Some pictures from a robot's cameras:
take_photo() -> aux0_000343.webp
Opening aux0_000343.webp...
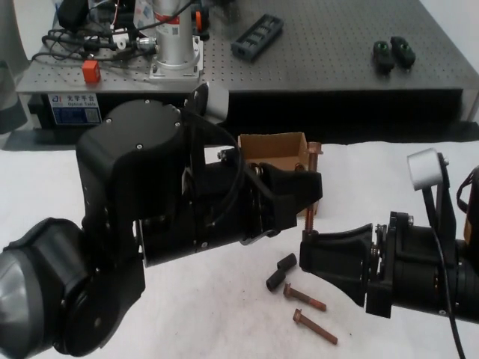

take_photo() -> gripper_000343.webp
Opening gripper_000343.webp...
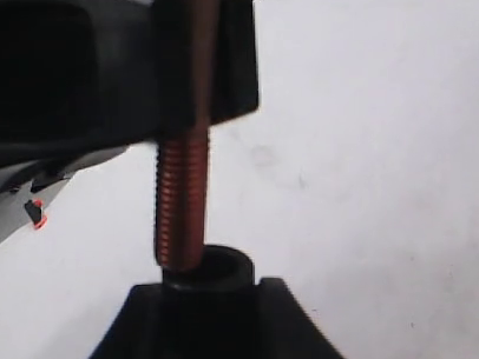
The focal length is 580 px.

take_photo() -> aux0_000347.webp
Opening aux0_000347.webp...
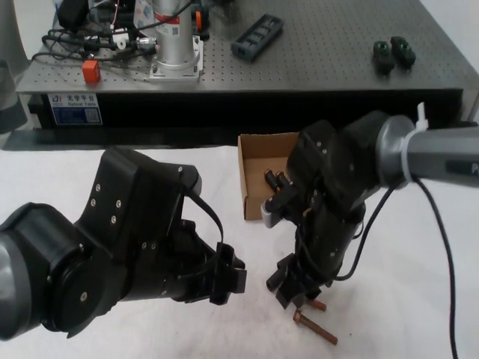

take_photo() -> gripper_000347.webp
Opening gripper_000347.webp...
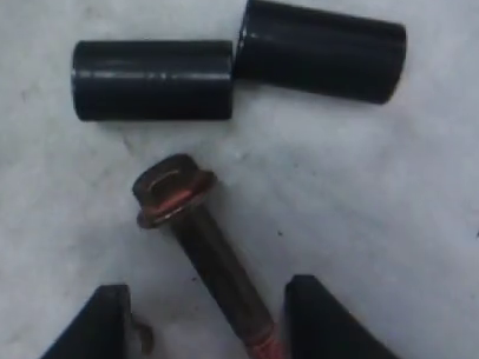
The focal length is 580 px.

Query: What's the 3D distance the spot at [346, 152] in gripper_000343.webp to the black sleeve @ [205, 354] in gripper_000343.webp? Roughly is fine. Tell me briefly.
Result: 375 millimetres or so.
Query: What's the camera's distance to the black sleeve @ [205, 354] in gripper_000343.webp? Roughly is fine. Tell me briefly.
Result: 102 millimetres from the camera.
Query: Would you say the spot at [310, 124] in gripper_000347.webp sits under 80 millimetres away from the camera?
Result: no
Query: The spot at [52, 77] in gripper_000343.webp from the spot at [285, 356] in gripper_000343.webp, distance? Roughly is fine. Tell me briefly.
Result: Somewhere around 60 millimetres.
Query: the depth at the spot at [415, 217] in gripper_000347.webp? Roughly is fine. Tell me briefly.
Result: 133 millimetres.
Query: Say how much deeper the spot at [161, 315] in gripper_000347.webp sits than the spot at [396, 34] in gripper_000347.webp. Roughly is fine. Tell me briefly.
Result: That's about 24 millimetres.
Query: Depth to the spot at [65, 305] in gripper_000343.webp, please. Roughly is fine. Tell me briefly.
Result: Somewhere near 529 millimetres.
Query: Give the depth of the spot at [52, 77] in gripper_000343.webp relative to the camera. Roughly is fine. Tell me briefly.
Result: Its depth is about 99 millimetres.
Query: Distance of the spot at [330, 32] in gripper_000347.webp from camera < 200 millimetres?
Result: yes
